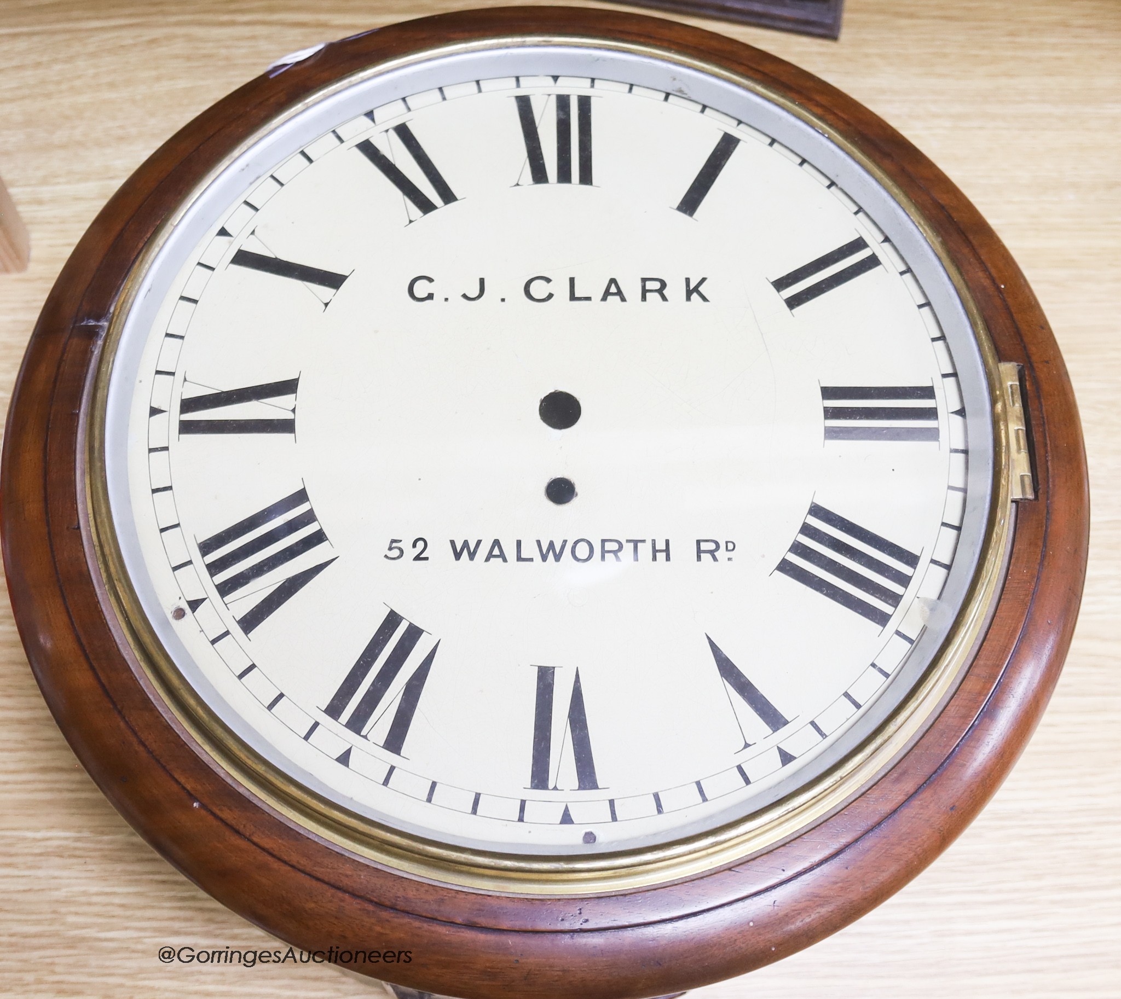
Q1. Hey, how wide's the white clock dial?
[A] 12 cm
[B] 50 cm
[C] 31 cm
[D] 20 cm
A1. C

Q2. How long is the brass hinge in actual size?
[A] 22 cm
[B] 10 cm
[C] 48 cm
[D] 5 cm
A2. D

